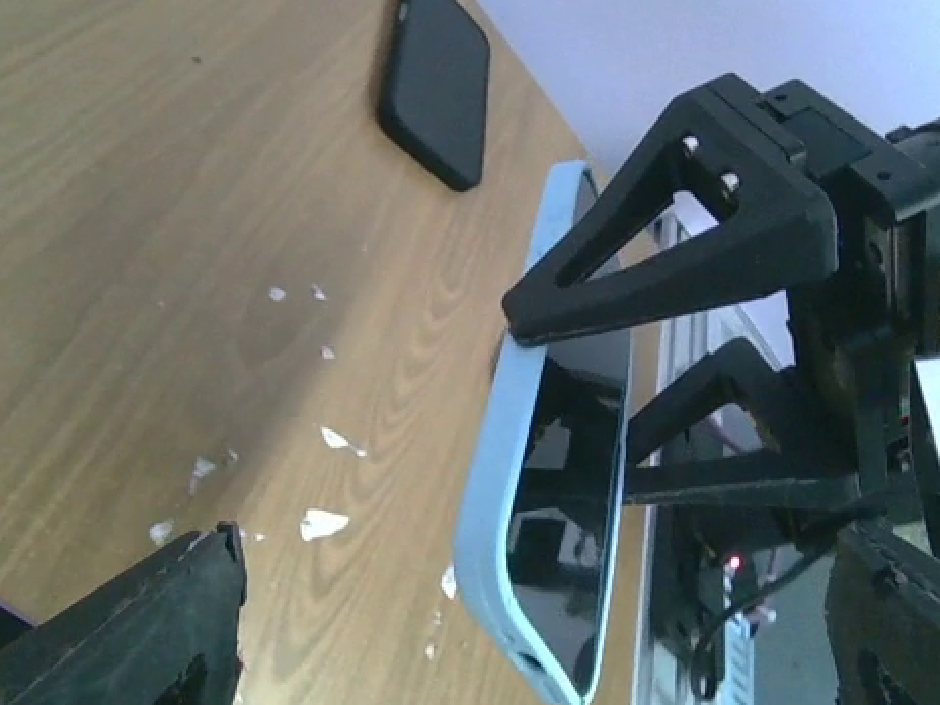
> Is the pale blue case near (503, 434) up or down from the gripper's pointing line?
down
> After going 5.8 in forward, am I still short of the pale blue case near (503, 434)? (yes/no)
no
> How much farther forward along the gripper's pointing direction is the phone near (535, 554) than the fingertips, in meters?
0.066 m
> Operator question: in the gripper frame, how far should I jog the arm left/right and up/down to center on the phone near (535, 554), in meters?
0.001 m to the right, 0.060 m down
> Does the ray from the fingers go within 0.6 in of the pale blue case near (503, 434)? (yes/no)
no
